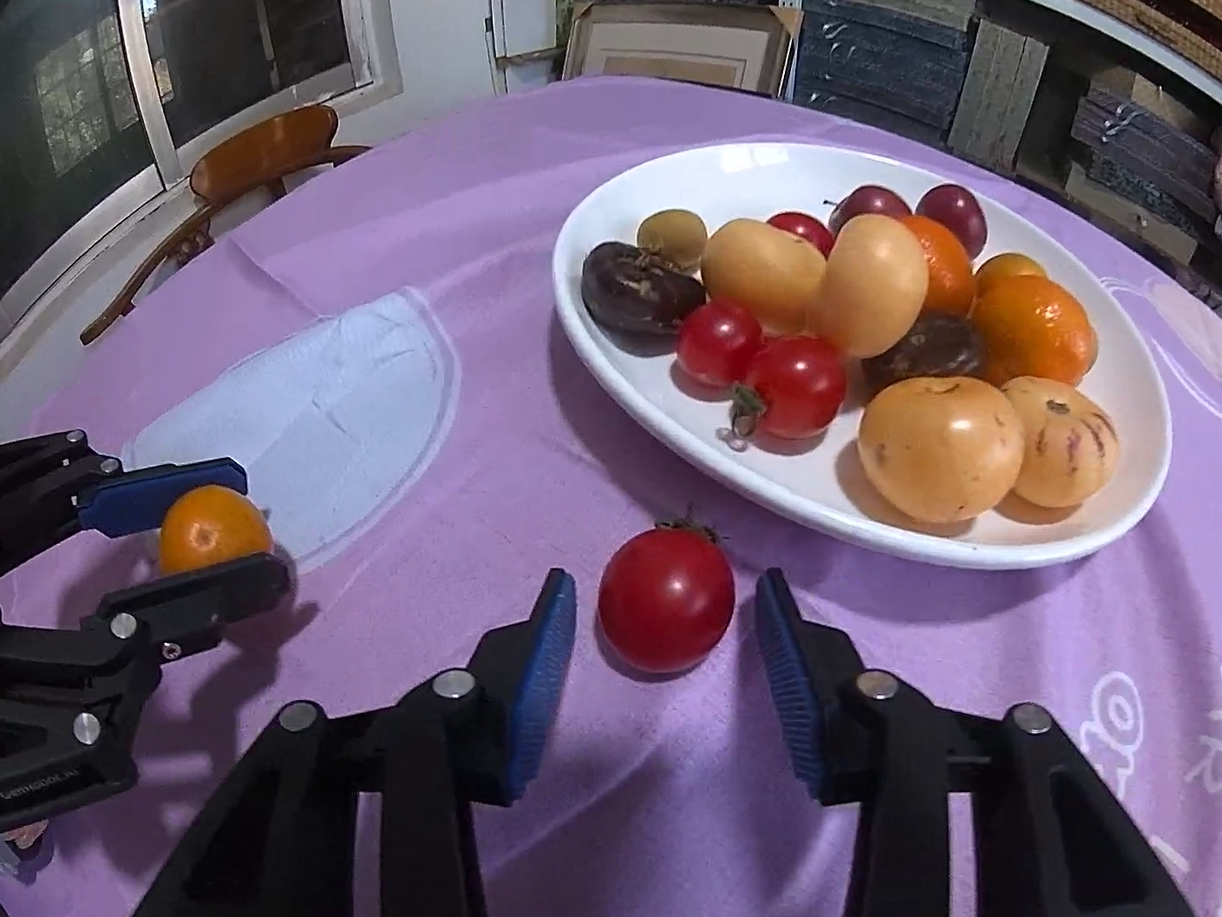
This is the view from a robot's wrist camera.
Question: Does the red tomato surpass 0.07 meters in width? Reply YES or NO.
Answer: NO

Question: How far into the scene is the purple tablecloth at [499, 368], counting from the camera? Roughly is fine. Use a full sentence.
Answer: Measured from the camera, the purple tablecloth is 0.19 meters away.

